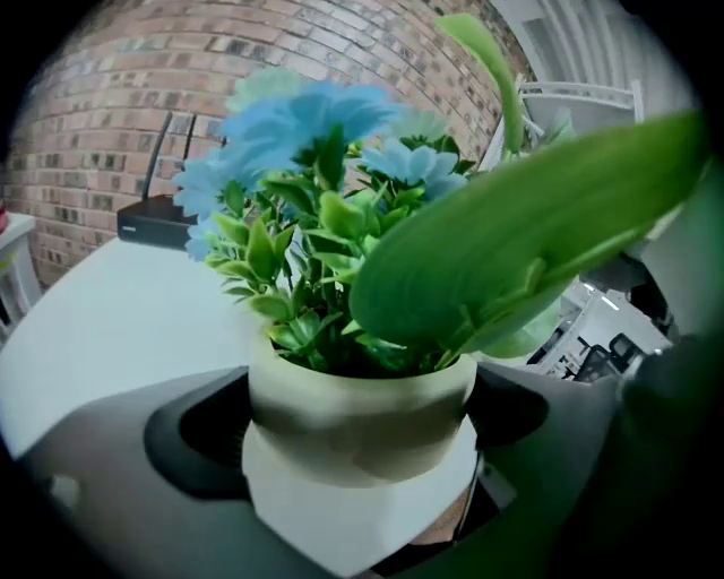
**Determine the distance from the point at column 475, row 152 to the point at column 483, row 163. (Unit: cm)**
7 centimetres

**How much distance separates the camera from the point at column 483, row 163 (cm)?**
53 centimetres

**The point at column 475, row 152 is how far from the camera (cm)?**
54 centimetres

